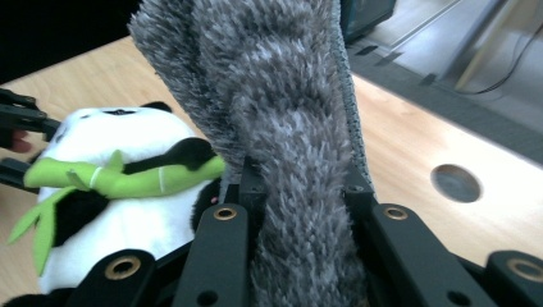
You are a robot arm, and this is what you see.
- Can you tell if point (x=295, y=283) is more than 1.7 inches away from the camera?
= yes
- Can you see whether point (x=509, y=169) or point (x=450, y=282) is farther from the camera?
= point (x=509, y=169)
- Which of point (x=436, y=14) and point (x=288, y=280) is at the greater distance from the camera?
= point (x=436, y=14)
- Is point (x=27, y=244) set back farther from the camera than point (x=158, y=209)?
= yes
